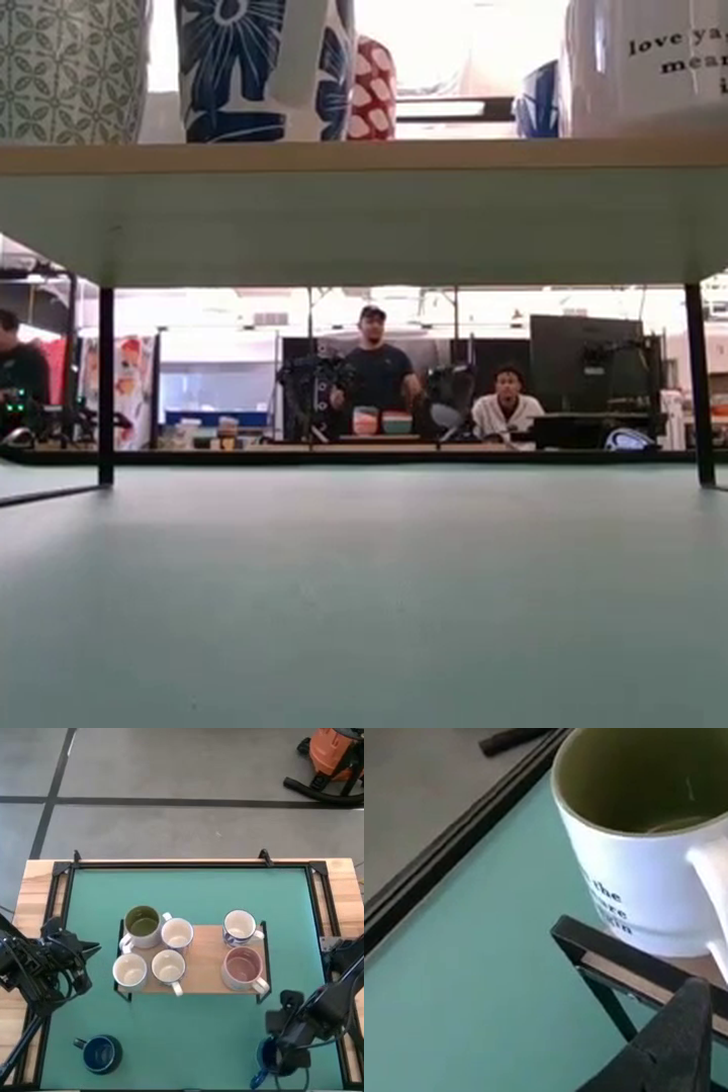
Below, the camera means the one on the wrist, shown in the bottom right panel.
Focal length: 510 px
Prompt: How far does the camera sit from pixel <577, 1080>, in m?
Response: About 0.381 meters.

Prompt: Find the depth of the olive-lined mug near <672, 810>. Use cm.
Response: About 25.5 centimeters.

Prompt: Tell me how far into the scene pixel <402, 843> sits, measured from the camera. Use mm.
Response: About 1998 millimeters.

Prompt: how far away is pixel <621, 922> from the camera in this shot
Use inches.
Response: About 9.1 inches.

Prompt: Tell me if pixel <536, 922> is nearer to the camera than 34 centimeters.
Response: No.

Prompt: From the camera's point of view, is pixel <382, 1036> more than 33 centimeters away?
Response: Yes.

